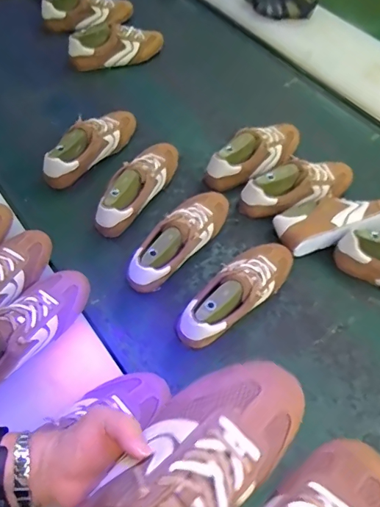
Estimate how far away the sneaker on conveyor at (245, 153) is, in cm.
88.5
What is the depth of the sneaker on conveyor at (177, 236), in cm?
76.4
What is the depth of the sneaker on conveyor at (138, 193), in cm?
82.2
